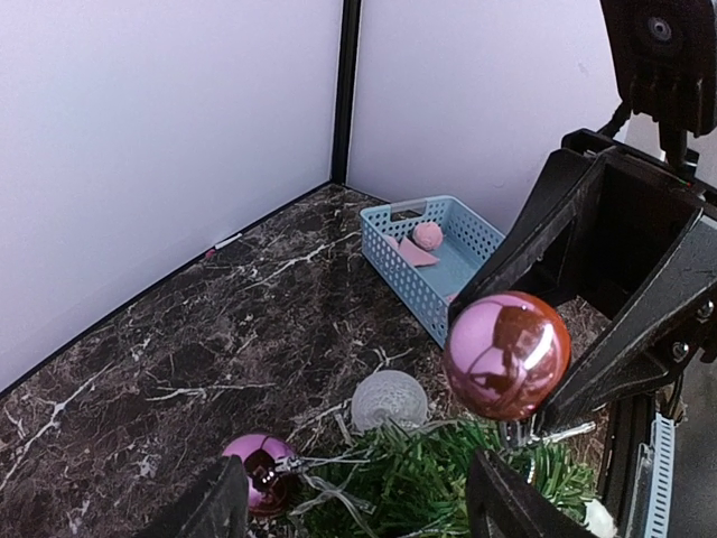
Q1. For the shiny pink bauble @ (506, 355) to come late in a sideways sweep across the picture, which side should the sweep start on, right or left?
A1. left

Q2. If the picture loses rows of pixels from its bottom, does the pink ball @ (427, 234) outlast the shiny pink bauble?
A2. yes

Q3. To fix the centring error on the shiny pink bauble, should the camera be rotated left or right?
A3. right

